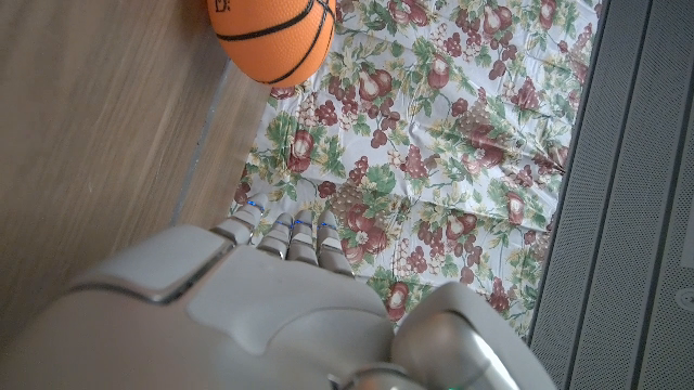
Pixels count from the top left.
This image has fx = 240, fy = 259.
Distance from the spot at pixel (505, 152) to the spot at pixel (621, 24)?
1. 65.6 centimeters
2. 127.8 centimeters

2. 127.8 centimeters

From the camera's point of view, is the spot at pixel (621, 24) or the spot at pixel (382, 24) farther away?
1. the spot at pixel (382, 24)
2. the spot at pixel (621, 24)

2. the spot at pixel (621, 24)

How far does the spot at pixel (421, 25) lie from the point of view of this shot?
1. 63.5 centimeters
2. 33.5 centimeters

1. 63.5 centimeters

I want the depth gap: how far behind the spot at pixel (275, 100) is the spot at pixel (505, 152)?
1. 12.6 centimeters
2. 7.4 centimeters

1. 12.6 centimeters

Is it more than 30 centimeters from the camera to the spot at pixel (264, 29)?
1. Yes
2. No

2. No

What's the distance to the spot at pixel (579, 165) from the camera position?
1. 59.8 centimeters
2. 115.1 centimeters

2. 115.1 centimeters

